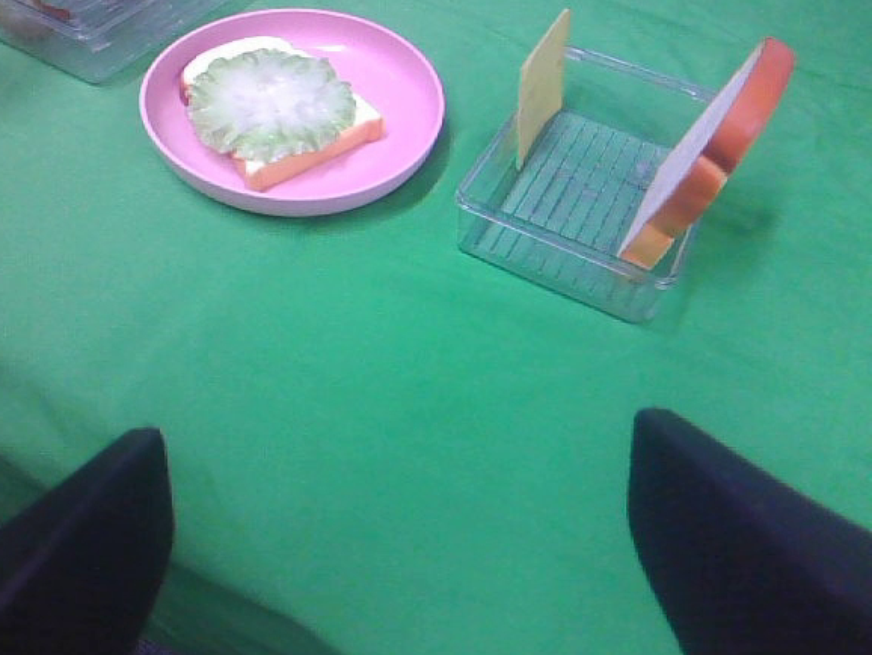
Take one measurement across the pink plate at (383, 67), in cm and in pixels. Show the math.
Actual span ≈ 20.0 cm
Edge pixels: (141, 112), (444, 112)
Apparent span = 444 - 141 = 303 px
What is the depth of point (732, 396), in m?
0.419
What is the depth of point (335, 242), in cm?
46.9
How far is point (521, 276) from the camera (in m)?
0.464
